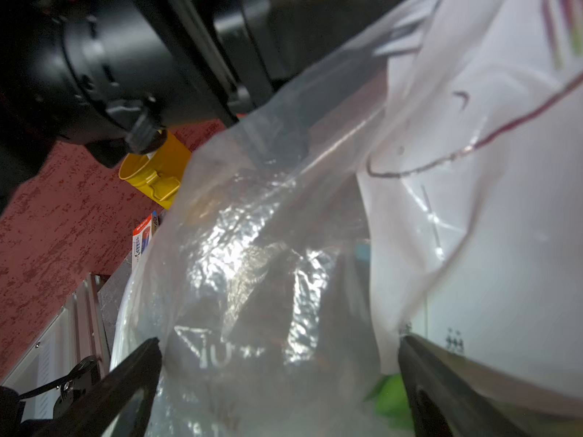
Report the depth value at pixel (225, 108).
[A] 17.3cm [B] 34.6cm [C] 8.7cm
[C] 8.7cm
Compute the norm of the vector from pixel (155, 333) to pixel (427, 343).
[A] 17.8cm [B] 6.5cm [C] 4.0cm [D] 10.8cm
[D] 10.8cm
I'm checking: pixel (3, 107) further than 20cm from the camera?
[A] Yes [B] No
[B] No
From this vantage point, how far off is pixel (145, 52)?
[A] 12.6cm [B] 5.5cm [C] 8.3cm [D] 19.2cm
[C] 8.3cm
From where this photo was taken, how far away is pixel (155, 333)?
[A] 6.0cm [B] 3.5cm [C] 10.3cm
[C] 10.3cm
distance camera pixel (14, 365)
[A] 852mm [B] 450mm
[B] 450mm
